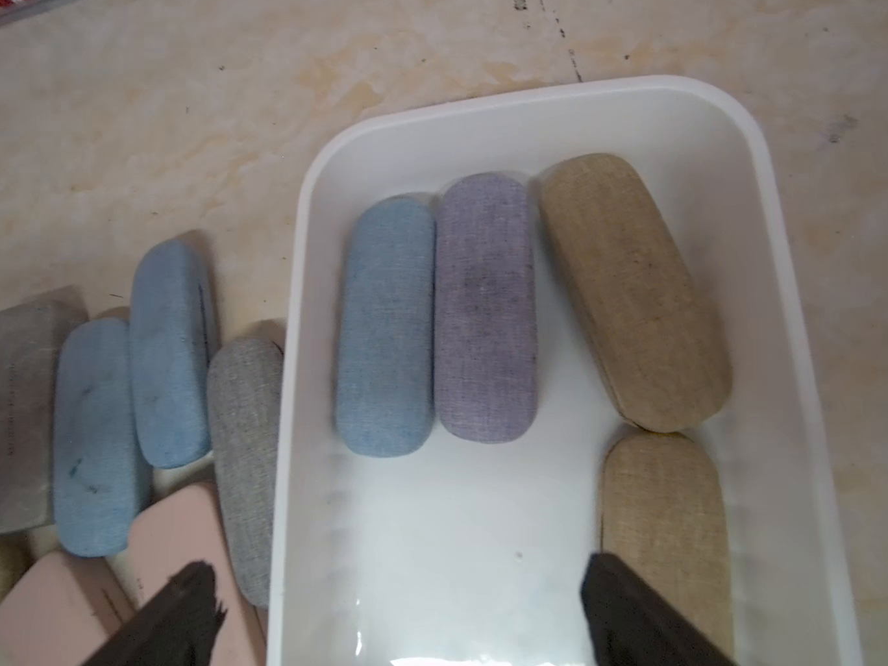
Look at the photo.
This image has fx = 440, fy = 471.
**which direction should the gripper slide sideways so it gets closer to the white tray at pixel <430, 642>?**
right

**With the white tray at pixel <430, 642> as the goal, is the required motion of the blue case at pixel <170, 301> to the left or to the right in the image?**
right

**Determine whether a 20 centimetres forward translation of the gripper moves the fingertips beyond the point level with the white tray at pixel <430, 642>. Answer yes or no.**
Yes

**In the image, is the blue case at pixel <170, 301> down or up with respect to the white tray at pixel <430, 642>?**
up

